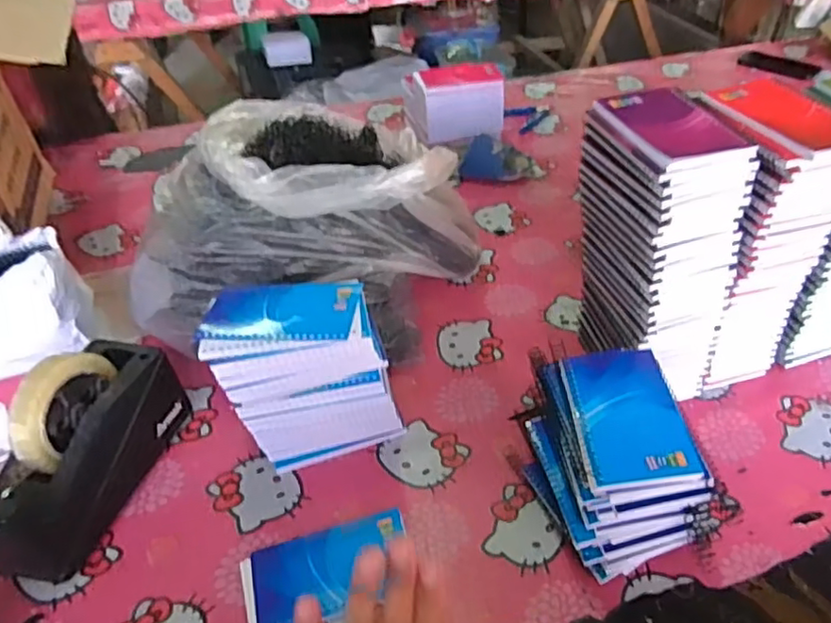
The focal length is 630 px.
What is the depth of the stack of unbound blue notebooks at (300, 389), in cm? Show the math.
Edges: (265, 286), (319, 463)
True size ≈ 17.8 cm
Size in the image = √((319 - 265)² + (463 - 286)²) = 185 px
Distance from the camera = focal length × true size / size in the image = 630 × 17.8 / 185 = 60.6 cm
